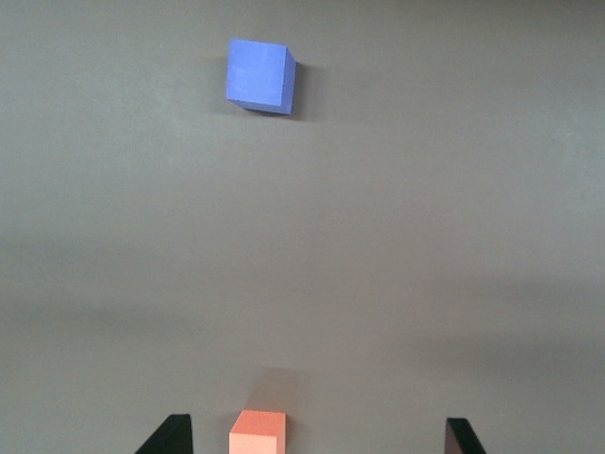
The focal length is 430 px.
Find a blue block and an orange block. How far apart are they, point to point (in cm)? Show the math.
Blue block: pixel (260, 67), depth ≈ 43.8 cm
Orange block: pixel (257, 434), depth ≈ 53.8 cm
Gap across the image ≈ 41.5 cm
Depth gap = 53.8 - 43.8 = 10.0 cm
Distance = √(gap across the image² + depth gap²) = √(41.5² + 10.0²) = 42.7 cm
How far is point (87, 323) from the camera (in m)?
0.568
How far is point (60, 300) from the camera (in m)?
0.562
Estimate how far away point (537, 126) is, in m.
0.500
